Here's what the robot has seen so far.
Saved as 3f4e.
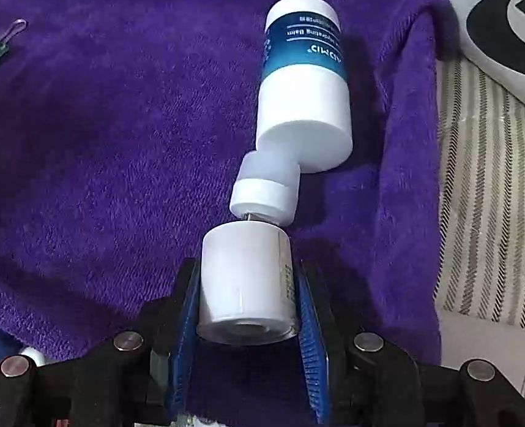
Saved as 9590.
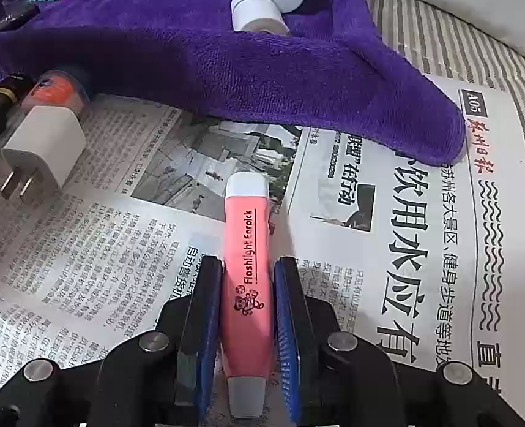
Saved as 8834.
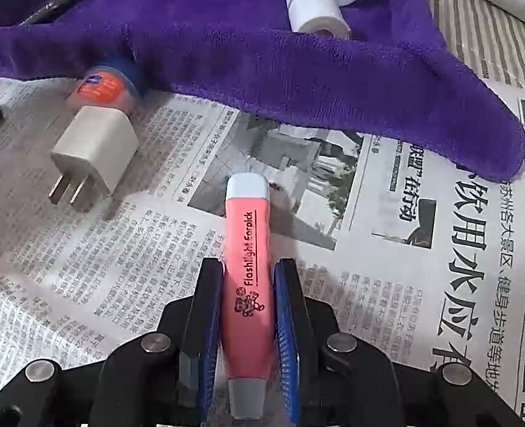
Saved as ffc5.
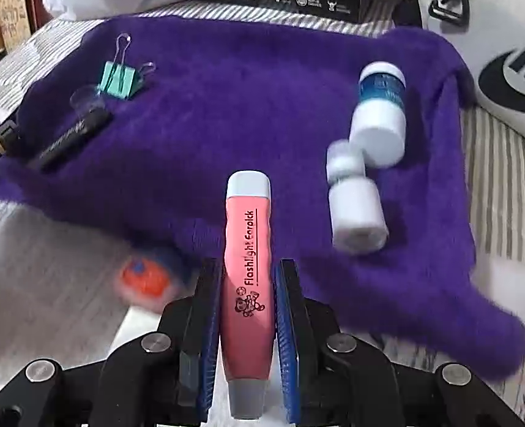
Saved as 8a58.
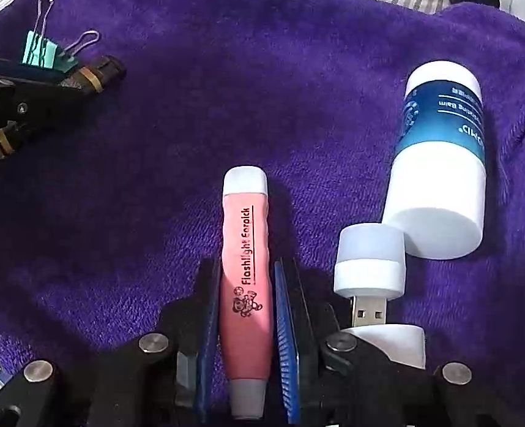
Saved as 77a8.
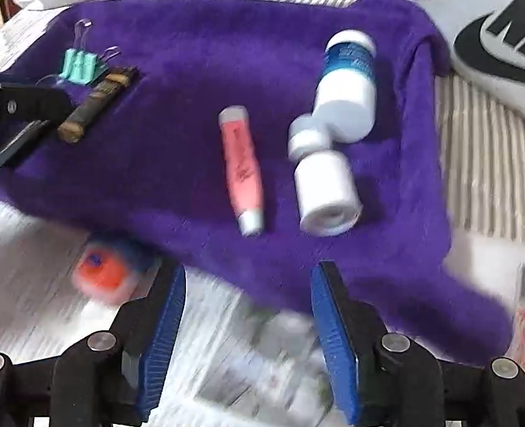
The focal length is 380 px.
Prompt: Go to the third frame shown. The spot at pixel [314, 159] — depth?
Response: approximately 158 millimeters

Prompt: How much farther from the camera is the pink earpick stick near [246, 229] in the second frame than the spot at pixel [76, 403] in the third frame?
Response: 60 millimeters

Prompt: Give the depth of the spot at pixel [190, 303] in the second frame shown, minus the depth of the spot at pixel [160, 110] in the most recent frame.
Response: -156 millimeters

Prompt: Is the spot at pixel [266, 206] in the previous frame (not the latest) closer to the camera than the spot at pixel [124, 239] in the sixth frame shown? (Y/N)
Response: Y

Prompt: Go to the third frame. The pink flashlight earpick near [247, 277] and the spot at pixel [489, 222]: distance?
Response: approximately 100 millimeters

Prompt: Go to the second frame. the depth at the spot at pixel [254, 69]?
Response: approximately 156 millimeters

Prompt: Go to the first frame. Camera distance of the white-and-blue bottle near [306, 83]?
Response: approximately 127 millimeters

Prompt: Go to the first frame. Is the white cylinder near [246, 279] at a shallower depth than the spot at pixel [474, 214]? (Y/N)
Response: Y

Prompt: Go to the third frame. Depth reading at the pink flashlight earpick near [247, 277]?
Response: approximately 116 millimeters

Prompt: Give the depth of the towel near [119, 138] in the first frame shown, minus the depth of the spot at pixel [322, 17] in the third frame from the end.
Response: -211 millimeters

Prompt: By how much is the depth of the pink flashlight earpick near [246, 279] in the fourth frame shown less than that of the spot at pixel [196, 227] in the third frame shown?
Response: 28 millimeters

